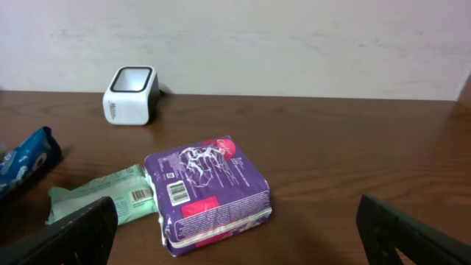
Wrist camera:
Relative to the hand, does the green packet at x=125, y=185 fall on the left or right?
left
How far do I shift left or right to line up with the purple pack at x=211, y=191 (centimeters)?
2.3 cm to the left
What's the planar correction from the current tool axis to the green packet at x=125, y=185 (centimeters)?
13.0 cm to the left and 10.6 cm down
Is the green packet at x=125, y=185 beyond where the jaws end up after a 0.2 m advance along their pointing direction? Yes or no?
no
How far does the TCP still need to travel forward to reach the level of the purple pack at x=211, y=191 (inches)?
4.8 in
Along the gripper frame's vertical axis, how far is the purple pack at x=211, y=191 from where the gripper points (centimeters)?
8.4 cm down
